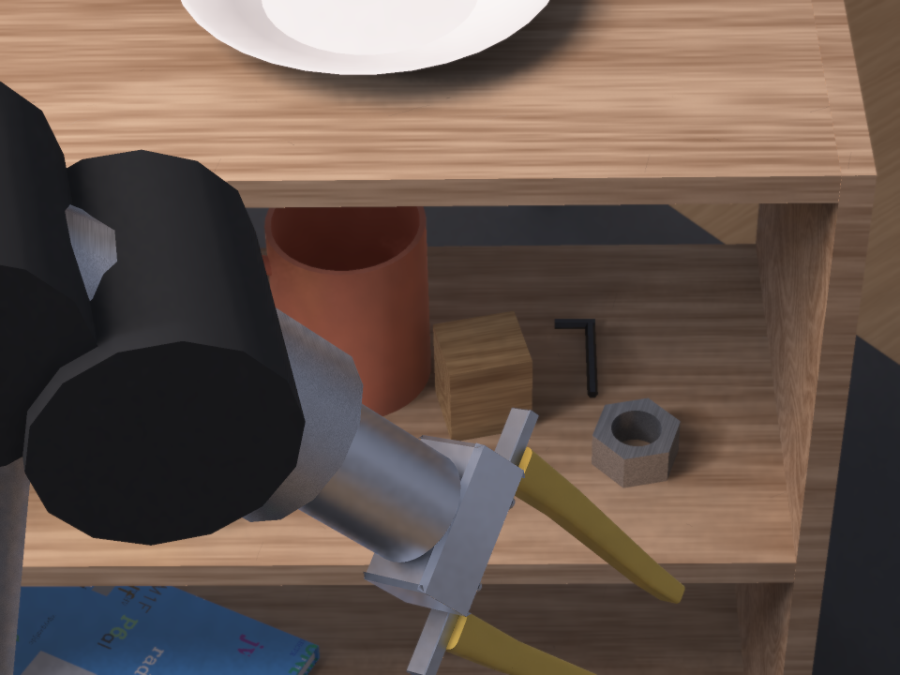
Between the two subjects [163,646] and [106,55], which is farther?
[163,646]

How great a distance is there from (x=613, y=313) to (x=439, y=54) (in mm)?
288

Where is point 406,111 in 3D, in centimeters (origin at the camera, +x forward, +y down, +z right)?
(100.6, -9.5, -1.8)

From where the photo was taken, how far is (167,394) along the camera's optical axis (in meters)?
0.744

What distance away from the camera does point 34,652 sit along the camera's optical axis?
4.551 feet

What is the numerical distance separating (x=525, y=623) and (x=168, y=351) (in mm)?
711

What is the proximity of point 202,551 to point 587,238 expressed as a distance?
2.004 ft

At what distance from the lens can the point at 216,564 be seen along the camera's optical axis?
3.726 ft

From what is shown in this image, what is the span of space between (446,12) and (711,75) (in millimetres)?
121

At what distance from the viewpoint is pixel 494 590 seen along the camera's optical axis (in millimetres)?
1431

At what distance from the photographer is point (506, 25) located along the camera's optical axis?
3.340 feet

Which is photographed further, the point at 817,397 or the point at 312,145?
the point at 817,397

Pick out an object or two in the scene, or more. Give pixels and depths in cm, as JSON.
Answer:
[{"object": "hex key", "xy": [590, 348], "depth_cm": 123.4}, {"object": "block", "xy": [481, 373], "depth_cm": 116.5}]

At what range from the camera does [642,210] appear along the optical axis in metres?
1.709

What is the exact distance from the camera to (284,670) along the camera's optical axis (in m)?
1.373

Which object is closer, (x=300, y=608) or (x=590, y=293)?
(x=590, y=293)

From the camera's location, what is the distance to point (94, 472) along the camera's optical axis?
2.491 feet

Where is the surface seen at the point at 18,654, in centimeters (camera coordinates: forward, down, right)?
(138.6, 18.4, -25.1)
